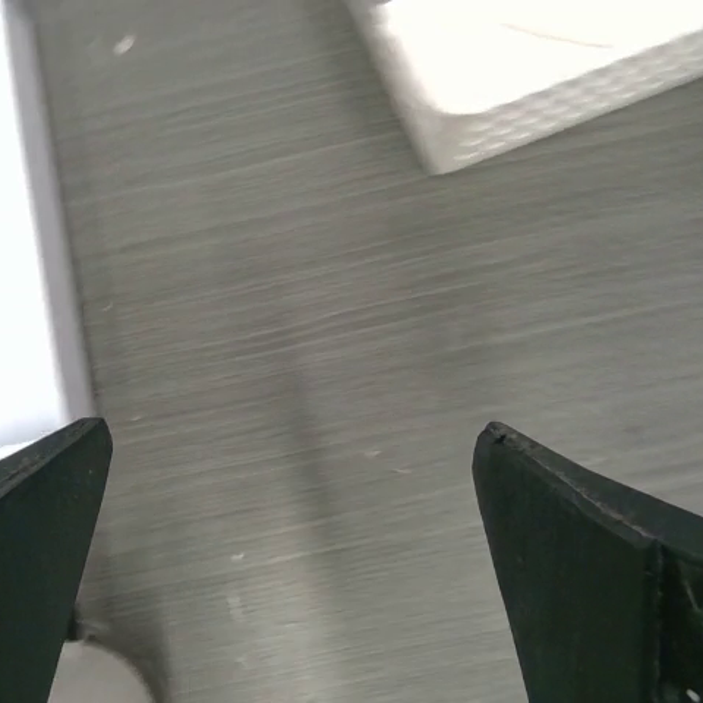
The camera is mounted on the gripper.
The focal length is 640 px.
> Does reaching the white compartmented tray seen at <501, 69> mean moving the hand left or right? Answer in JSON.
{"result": "right"}
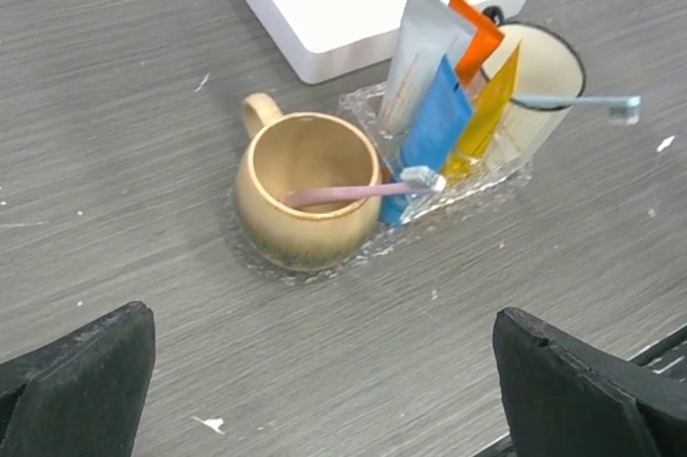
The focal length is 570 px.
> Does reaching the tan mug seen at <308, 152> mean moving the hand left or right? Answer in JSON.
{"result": "left"}
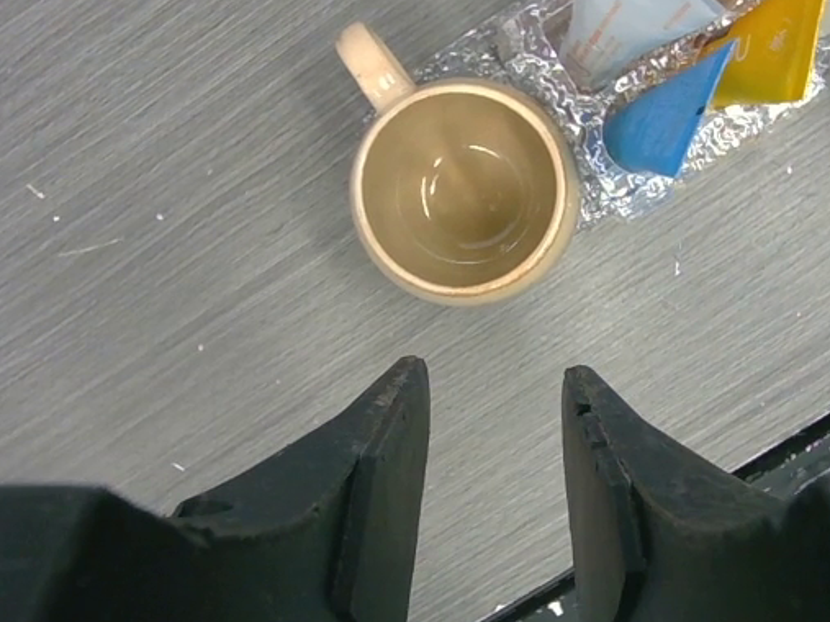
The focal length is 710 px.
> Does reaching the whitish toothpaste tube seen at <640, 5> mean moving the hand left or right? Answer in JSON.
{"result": "right"}
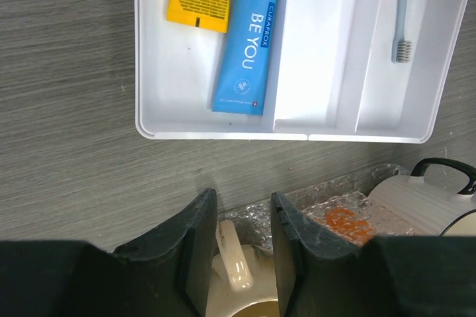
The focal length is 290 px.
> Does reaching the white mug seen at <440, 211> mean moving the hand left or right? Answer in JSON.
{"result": "right"}
